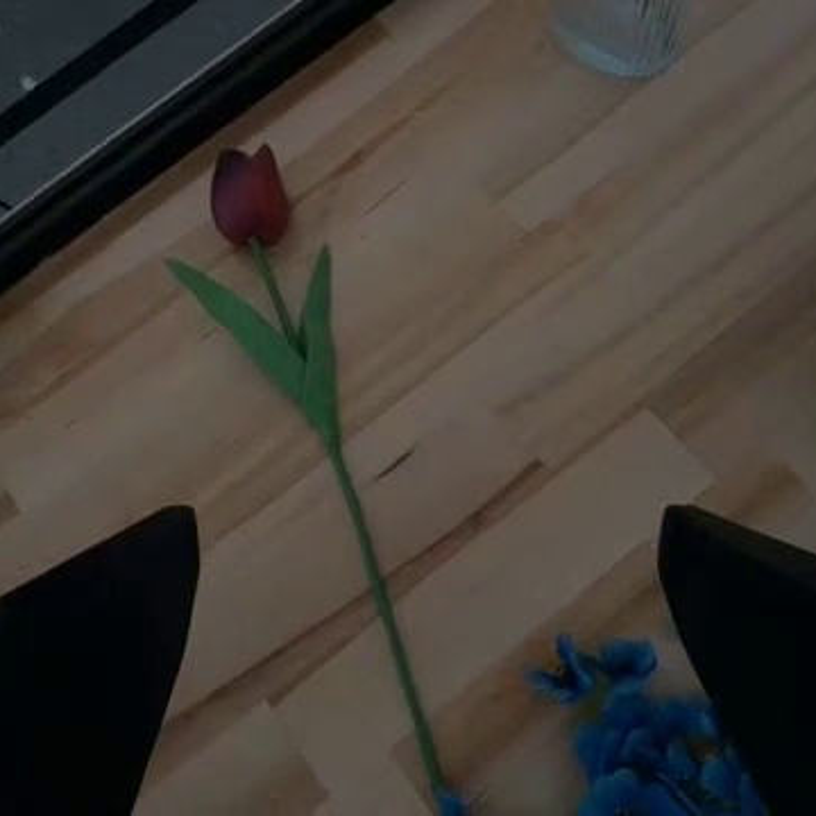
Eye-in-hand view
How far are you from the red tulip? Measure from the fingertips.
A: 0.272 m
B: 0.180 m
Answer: A: 0.272 m
